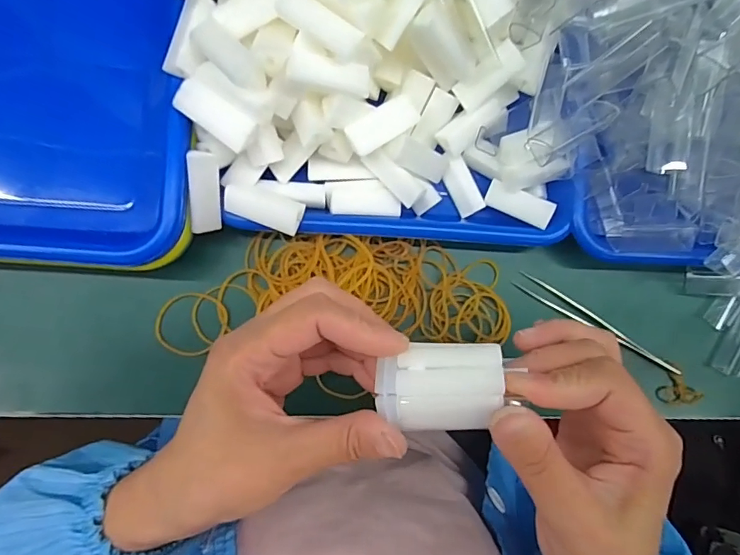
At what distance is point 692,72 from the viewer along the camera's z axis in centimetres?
25.1

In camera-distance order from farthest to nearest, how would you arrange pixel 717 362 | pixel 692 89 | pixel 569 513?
pixel 717 362 → pixel 692 89 → pixel 569 513

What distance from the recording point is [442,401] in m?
0.195

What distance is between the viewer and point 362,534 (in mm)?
252

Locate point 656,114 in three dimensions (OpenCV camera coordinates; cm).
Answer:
(17.1, -9.8, 26.8)

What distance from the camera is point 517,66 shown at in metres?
0.279

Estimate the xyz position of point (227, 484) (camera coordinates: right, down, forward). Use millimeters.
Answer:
(-57, 83, 194)

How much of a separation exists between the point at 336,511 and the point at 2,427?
644 mm

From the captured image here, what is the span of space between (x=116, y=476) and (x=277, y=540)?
8.3 centimetres

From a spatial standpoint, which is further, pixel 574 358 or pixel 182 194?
pixel 182 194

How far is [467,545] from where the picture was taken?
26.0 centimetres

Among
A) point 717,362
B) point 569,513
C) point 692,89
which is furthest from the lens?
point 717,362

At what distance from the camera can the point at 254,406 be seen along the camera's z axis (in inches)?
7.91

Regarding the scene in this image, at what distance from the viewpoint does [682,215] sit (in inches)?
12.22

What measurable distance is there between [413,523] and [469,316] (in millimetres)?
132

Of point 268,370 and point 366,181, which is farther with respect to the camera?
point 366,181

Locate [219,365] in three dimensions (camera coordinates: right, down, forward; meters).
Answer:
(-0.062, 0.036, 0.199)

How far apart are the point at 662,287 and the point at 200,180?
32.9 centimetres

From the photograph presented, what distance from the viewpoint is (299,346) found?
7.83 inches

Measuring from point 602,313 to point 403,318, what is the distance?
145mm

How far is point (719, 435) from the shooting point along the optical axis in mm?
577

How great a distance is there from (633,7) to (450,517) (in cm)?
32.1

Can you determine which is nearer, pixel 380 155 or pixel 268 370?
pixel 268 370
